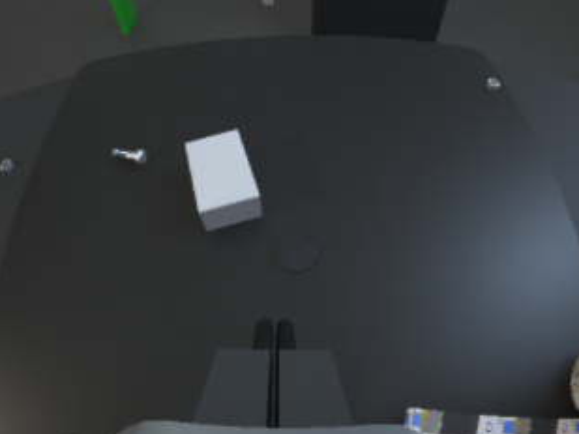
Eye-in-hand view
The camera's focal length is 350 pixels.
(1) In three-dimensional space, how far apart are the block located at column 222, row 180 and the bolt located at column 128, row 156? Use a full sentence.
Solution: Going straight from the block located at column 222, row 180 to the bolt located at column 128, row 156 covers 97 mm.
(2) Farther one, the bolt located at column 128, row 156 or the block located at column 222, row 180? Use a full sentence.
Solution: From the camera's viewpoint, the farther of the bolt located at column 128, row 156 and the block located at column 222, row 180 is the bolt.
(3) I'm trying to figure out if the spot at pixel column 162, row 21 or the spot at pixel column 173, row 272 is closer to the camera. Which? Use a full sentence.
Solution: Between the spot at pixel column 162, row 21 and the spot at pixel column 173, row 272, the one more in the foreground is the spot at pixel column 173, row 272.
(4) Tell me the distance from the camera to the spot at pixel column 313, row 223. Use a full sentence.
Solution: The spot at pixel column 313, row 223 has a depth from the camera of 237 mm.
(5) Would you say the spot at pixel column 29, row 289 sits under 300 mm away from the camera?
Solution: Yes.
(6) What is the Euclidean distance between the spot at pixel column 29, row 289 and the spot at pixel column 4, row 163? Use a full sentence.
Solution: The 3D distance between the spot at pixel column 29, row 289 and the spot at pixel column 4, row 163 comes to 153 mm.
